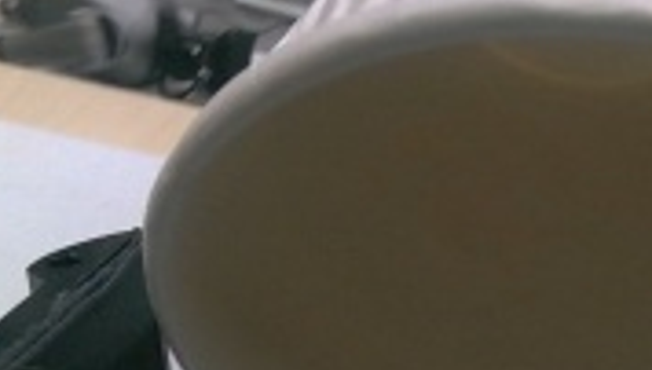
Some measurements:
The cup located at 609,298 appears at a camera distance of 10 cm.
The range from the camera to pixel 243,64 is 201 cm.
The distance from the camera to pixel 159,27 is 200 cm.
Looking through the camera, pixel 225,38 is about 198 cm away.
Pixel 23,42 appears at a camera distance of 190 cm.
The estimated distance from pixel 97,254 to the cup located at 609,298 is 6 cm.
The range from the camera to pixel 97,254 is 9 cm.
